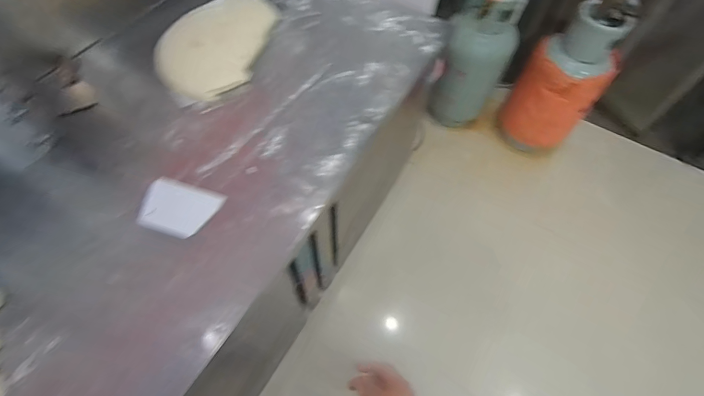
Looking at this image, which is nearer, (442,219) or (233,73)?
(233,73)

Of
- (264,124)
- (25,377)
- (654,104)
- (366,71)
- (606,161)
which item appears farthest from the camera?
(606,161)

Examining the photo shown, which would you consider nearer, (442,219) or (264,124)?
(264,124)

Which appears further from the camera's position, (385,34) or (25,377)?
(385,34)

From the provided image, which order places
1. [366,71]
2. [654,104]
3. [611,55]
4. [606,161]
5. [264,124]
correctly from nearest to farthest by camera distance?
[264,124] → [366,71] → [611,55] → [654,104] → [606,161]

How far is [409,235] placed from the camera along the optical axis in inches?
58.37

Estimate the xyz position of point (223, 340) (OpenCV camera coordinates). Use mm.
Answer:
(-215, 237, 599)

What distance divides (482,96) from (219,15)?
113.7 cm

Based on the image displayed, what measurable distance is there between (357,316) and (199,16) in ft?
3.624

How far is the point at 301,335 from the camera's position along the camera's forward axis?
131.0cm

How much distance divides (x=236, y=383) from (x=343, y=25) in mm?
975

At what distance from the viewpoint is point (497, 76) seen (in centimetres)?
157.2

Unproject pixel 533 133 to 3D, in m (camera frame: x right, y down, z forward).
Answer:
(0.783, -0.281, 1.551)

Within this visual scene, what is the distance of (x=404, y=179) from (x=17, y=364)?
126.8cm

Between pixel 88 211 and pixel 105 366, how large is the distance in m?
0.309

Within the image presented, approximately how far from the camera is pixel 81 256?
0.652 metres

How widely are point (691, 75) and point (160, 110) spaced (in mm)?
1969

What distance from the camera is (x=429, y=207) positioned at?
1.489 meters

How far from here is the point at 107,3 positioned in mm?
1012

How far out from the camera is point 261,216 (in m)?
0.701

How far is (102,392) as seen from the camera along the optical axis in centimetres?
55.1

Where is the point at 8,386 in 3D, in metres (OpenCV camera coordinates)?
(-0.527, 0.290, 0.551)

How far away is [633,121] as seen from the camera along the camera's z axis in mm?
1713
